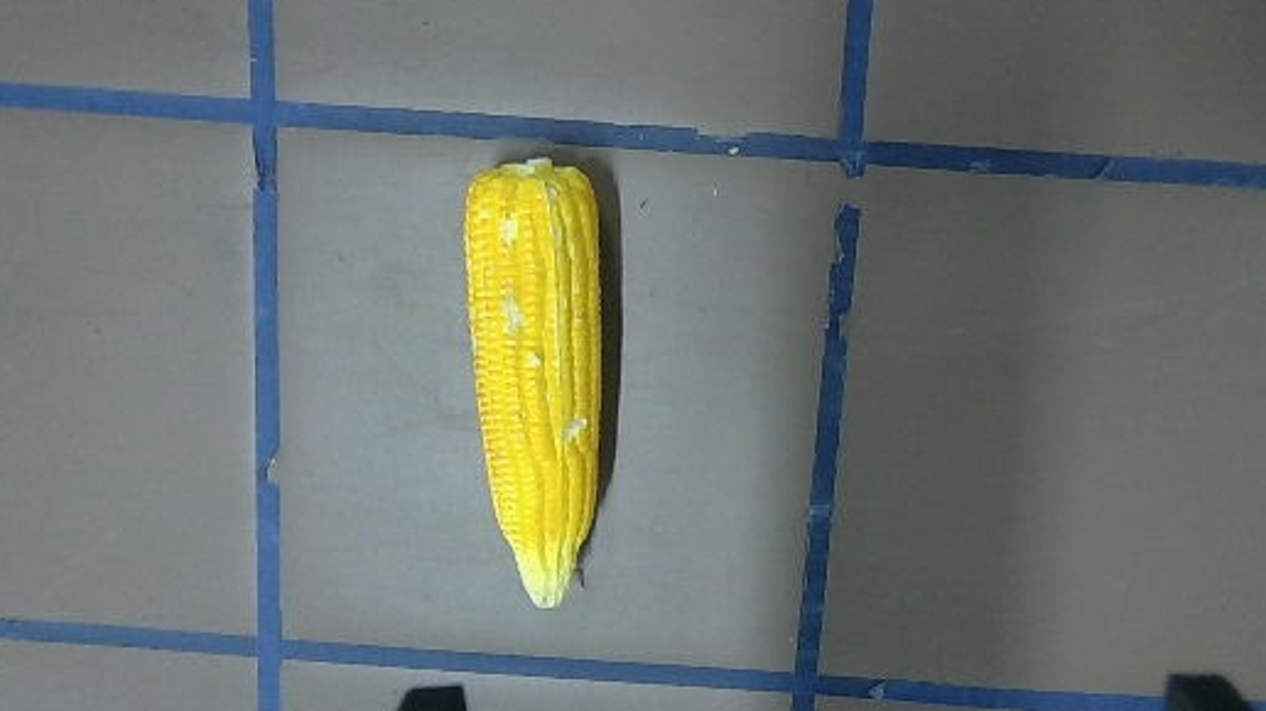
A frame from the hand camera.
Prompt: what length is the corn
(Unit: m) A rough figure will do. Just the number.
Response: 0.18

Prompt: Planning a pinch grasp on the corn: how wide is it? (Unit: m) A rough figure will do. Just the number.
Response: 0.05

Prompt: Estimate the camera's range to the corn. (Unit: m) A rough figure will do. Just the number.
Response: 0.42

